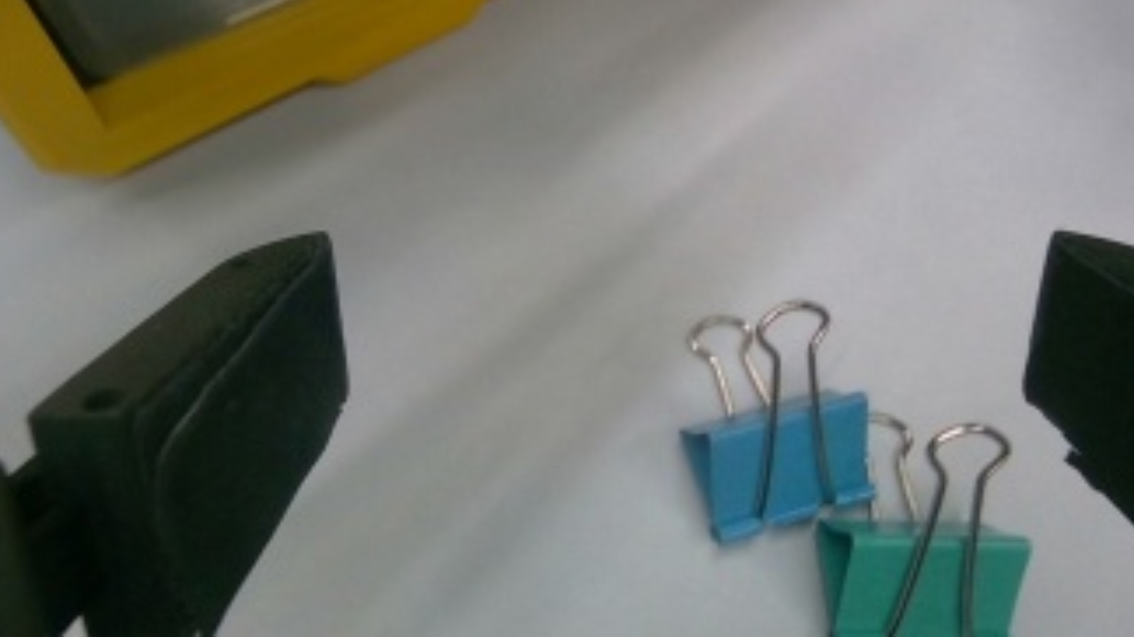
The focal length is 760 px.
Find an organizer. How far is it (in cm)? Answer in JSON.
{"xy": [127, 12], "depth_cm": 18.3}
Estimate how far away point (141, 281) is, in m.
0.189
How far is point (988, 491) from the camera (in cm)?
19.4
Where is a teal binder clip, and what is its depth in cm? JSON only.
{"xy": [922, 579], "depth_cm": 16.4}
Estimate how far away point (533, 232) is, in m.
0.215
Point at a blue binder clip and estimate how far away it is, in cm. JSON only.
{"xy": [771, 474], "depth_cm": 17.4}
